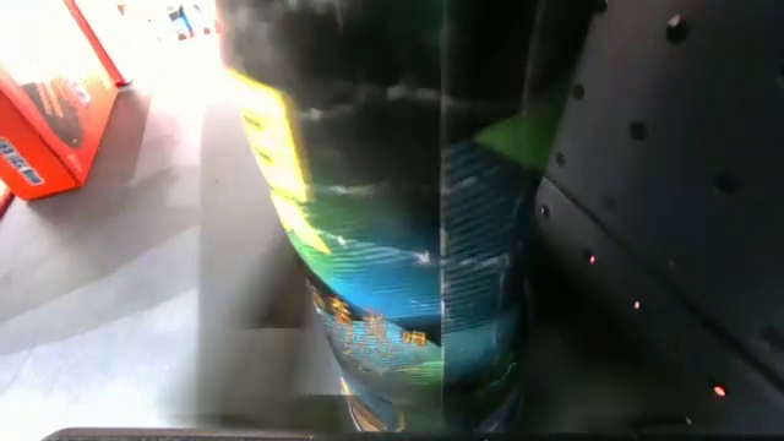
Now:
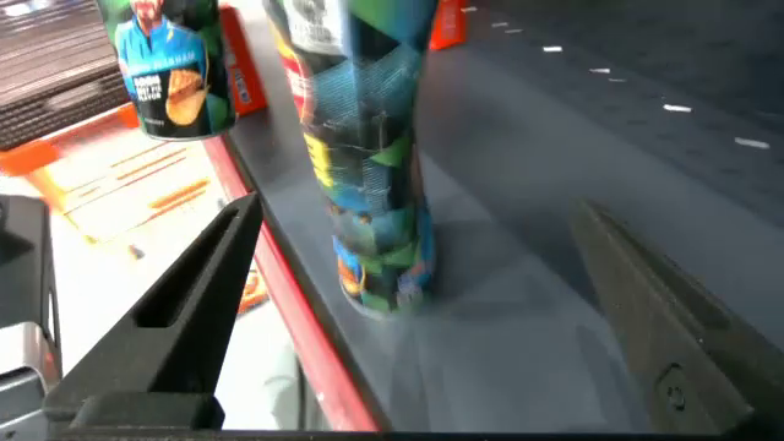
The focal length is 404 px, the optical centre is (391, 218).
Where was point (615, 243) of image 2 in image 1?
on the gripper
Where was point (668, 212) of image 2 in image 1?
out of view
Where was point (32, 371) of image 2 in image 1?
out of view
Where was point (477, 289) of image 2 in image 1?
out of view
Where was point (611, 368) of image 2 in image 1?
out of view
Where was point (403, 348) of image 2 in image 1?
out of view
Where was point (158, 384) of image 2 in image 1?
on the gripper
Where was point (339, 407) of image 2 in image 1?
out of view
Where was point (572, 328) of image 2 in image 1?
out of view
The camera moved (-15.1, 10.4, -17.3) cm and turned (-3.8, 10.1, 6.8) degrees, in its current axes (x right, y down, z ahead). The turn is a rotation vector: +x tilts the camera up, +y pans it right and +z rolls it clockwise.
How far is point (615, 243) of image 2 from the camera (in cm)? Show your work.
Match in image 1: it moves with the camera, so can't triangulate
Depth by eye ≈ 9.9 cm
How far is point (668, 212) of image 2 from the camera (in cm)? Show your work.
Match in image 1: out of view, so can't triangulate
Depth by eye ≈ 30.1 cm
